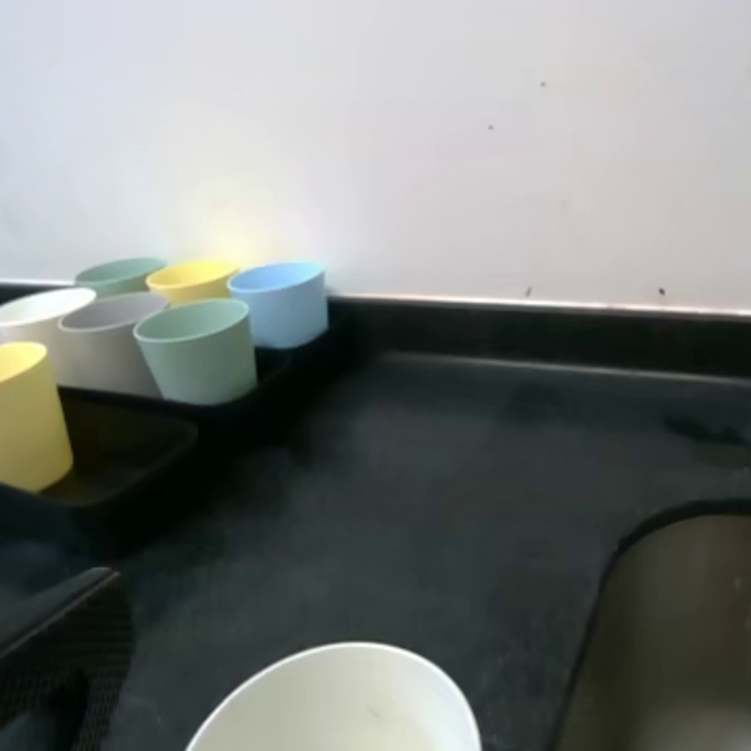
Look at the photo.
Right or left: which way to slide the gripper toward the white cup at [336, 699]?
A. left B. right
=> A
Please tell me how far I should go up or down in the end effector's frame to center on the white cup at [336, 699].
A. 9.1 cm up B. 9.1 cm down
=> B
